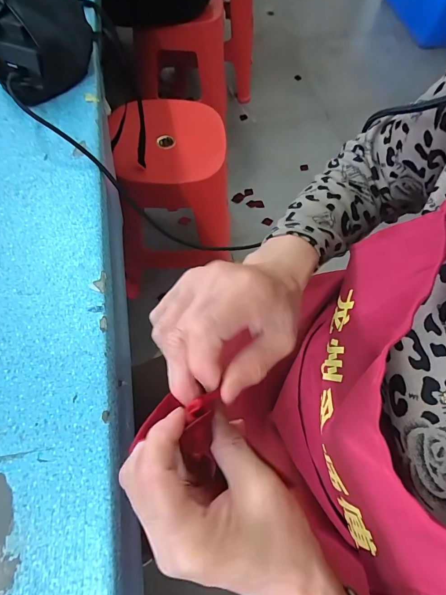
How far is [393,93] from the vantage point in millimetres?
1742

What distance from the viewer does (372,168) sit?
12.42 inches

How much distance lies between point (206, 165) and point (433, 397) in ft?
2.300

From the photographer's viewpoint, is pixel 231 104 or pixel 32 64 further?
pixel 231 104

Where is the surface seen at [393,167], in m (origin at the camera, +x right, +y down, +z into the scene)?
(0.146, -0.111, 0.295)

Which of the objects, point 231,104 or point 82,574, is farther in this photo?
point 231,104

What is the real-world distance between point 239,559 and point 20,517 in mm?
183

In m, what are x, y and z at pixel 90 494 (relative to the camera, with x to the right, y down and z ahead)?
(-0.102, 0.151, 0.254)

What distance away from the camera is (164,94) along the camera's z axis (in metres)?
1.664

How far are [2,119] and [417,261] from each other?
507 mm

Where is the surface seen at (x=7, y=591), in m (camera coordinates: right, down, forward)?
(-0.149, 0.202, 0.226)

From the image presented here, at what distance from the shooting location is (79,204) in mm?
378

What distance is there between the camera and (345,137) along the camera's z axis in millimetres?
1657

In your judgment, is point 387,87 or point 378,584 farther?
point 387,87

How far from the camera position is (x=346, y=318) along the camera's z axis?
26.9cm

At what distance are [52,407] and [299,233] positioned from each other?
0.826 feet

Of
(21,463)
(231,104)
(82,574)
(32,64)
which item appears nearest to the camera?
(82,574)

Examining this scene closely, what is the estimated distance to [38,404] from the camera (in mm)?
282

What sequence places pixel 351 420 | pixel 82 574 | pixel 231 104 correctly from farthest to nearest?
pixel 231 104 > pixel 82 574 > pixel 351 420

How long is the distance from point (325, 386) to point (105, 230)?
0.275m

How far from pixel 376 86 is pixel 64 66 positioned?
1802 mm

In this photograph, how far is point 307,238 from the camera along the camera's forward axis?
0.275 meters

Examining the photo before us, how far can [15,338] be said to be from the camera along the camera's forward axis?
0.306 meters
